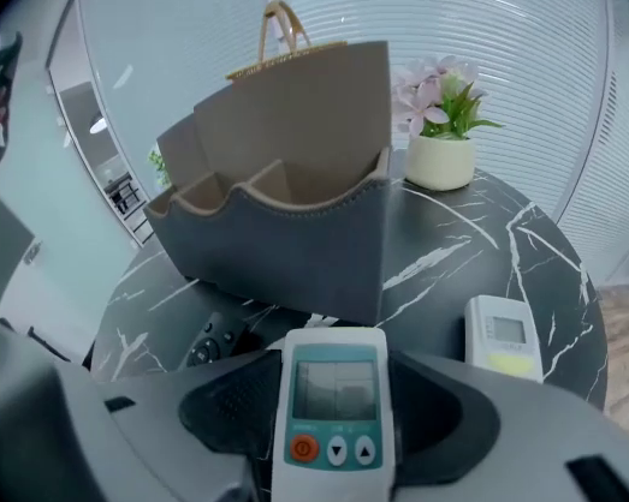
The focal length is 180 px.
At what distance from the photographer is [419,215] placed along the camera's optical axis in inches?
8.15

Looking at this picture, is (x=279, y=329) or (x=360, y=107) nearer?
(x=360, y=107)

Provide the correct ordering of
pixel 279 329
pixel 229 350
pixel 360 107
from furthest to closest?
pixel 279 329
pixel 229 350
pixel 360 107

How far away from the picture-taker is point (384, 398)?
6.7cm

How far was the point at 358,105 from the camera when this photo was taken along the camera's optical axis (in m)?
0.089

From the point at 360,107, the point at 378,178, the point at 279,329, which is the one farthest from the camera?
the point at 279,329

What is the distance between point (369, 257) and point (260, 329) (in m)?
0.110

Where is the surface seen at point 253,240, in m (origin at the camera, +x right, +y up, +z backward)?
(-0.039, 0.007, -0.114)

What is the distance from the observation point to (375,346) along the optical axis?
0.080 metres

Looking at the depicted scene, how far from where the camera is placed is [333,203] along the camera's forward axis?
3.13 inches

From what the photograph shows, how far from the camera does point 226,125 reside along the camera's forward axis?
12.4 centimetres

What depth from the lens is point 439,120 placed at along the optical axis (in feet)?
0.567

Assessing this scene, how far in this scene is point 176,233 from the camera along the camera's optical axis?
0.157m

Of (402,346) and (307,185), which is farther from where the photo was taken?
(307,185)

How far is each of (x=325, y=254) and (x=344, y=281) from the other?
0.022 meters

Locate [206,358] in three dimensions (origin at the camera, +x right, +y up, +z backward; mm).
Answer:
(-81, -77, -111)

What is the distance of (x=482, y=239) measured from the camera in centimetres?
15.4

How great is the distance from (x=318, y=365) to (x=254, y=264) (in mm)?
82

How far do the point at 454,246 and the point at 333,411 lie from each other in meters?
0.182

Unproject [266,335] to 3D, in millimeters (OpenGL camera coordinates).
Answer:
(-40, -68, -136)

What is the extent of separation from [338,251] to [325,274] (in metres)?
0.020

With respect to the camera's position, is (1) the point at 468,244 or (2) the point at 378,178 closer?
(2) the point at 378,178
